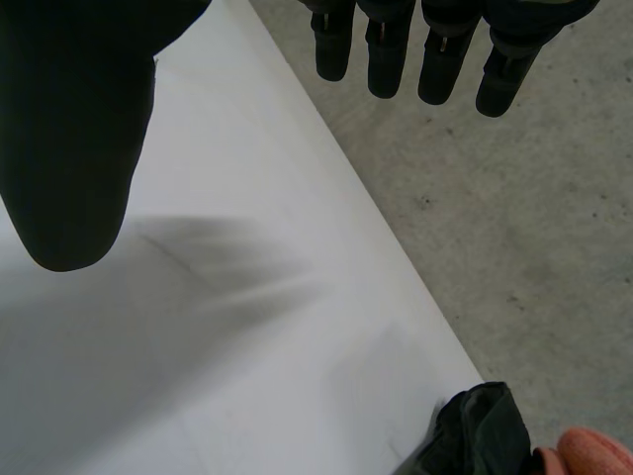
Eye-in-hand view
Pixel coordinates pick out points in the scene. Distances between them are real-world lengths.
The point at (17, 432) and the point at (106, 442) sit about 2.9 centimeters from each other.
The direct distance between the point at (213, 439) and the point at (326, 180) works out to 38.9 centimeters.
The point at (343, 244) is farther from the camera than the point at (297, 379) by 19.4 centimeters.
